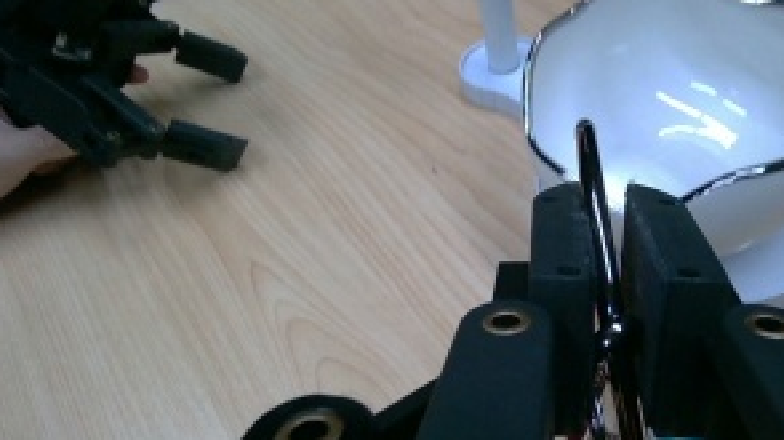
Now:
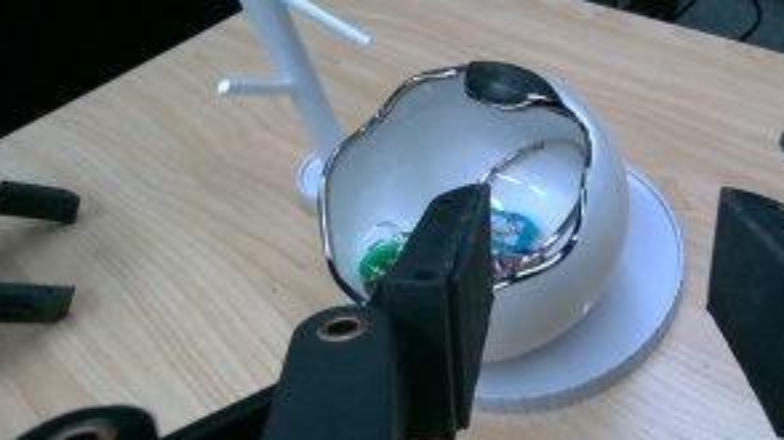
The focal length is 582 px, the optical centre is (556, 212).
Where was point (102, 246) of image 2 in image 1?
[266, 108]
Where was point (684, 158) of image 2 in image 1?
out of view
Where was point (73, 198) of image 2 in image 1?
[241, 58]
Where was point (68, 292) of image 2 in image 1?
[242, 144]
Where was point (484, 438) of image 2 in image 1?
hidden
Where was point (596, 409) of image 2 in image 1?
hidden
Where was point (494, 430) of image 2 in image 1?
hidden
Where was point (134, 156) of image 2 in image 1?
[291, 27]
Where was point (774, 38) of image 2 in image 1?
out of view
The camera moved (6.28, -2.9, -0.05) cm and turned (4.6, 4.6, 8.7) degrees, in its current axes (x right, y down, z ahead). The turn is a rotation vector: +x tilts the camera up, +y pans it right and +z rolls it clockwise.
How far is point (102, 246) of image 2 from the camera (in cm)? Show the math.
In image 1: (266, 108)
Lens distortion: small
Corrected for the turn = (266, 108) rotated by (-4.6, -4.6, -8.7) degrees = (198, 202)
Shift in x = 198 - 102 = 96 px
Pixels from centre = 198 - 556 = -358 px
Depth = (focal length × move right - pixels from centre × move ahead) / shift = (582 × 6.28 - (-358) × (-0.05)) / 96 = (3654.96 - 17.9) / 96 = 3637.06 / 96 = 37.9 cm
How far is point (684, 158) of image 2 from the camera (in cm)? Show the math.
In image 1: out of view, so can't triangulate
Depth by eye ≈ 36.8 cm
